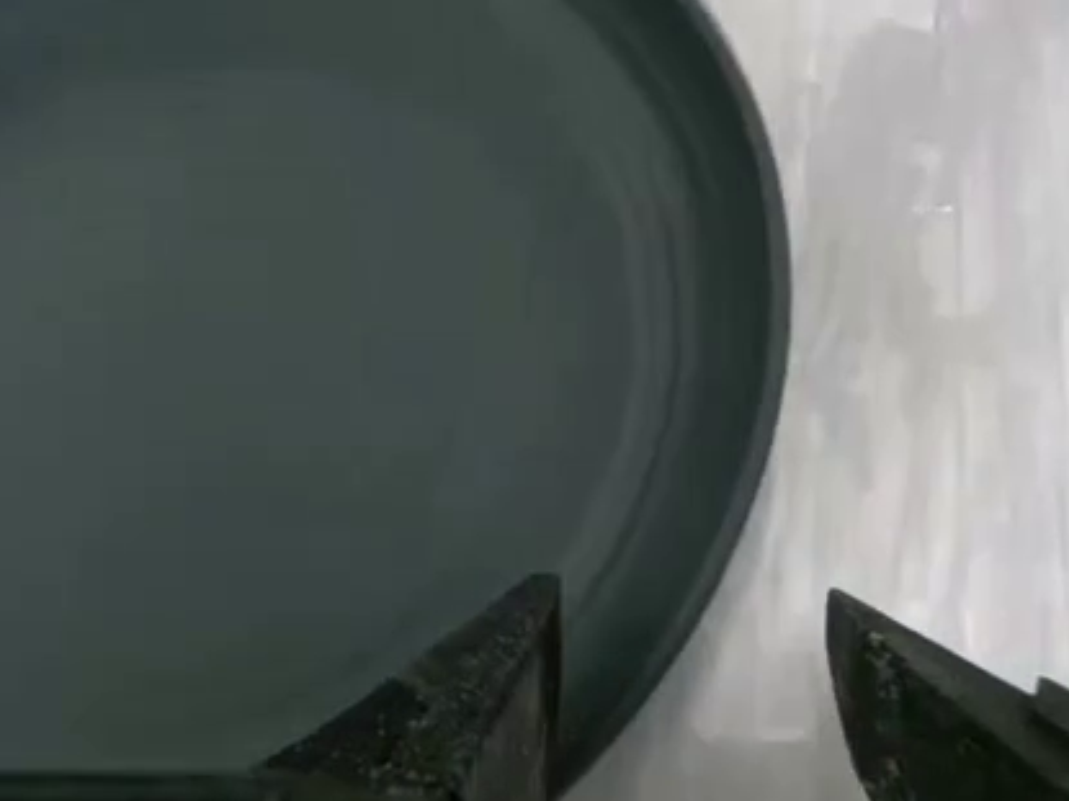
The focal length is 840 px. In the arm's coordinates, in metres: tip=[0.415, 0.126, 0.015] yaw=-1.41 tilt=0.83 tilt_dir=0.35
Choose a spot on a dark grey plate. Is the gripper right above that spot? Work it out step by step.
Dark grey plate: at (279, 276)
Where the gripper would land: (690, 621)
Offset right in the picture ≈ -0.071 m
Offset up in the picture ≈ 0.064 m
Picture right, in the arm's axes = (cos(yaw), sin(yaw)) = (cos(-1.41), sin(-1.41)) = (0.160, -0.987)
Picture up, in the arm's axes = (-sin(yaw), cos(yaw)) = (0.987, 0.160)
Move = offset right · picture right + offset up · picture up = -0.071 · (0.160, -0.987) + 0.064 · (0.987, 0.160) = (0.052, 0.080) m
Goal = tip + move = (0.415, 0.126) + (0.052, 0.080) = (0.467, 0.206) m
Length of the move = √(0.052² + 0.080²) = 0.095 m
Lined up (within 0.02 m)? 0.095 ≥ 0.02, so no
